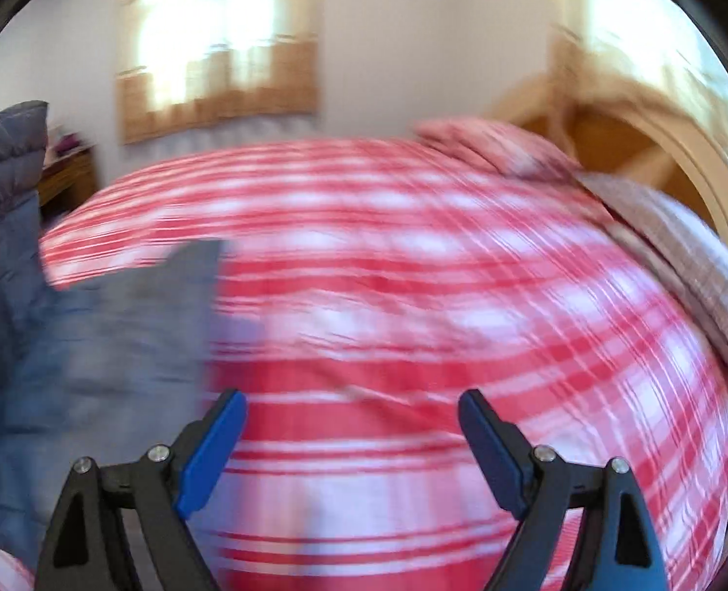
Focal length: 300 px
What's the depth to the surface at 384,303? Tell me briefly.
It's about 0.285 meters away.
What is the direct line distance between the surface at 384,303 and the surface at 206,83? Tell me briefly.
About 2.011 meters, straight-line.
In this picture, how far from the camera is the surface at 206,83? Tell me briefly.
Its depth is about 1.354 meters.
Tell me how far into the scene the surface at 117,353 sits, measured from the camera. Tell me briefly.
It's roughly 0.168 meters from the lens.
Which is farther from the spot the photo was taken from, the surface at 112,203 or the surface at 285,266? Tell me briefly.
The surface at 112,203 lies farther out.
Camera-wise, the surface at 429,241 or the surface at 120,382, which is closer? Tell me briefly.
The surface at 120,382, by the look of it.
